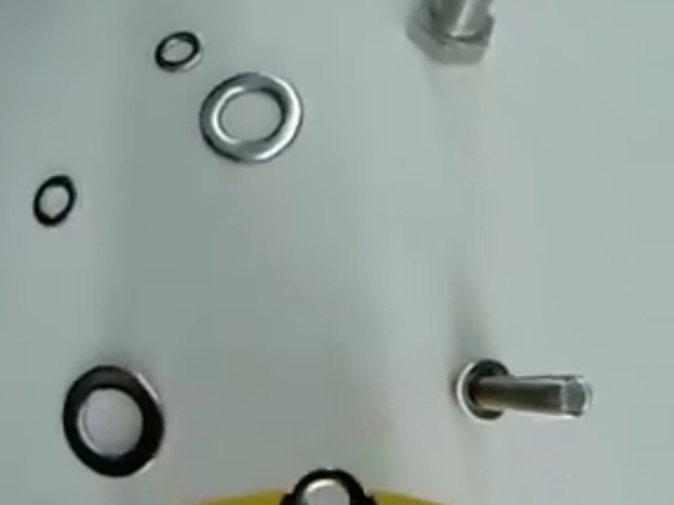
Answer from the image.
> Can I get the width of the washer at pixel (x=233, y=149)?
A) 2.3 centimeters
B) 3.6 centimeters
B) 3.6 centimeters
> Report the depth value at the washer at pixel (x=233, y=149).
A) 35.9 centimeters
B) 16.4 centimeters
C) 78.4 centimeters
B) 16.4 centimeters
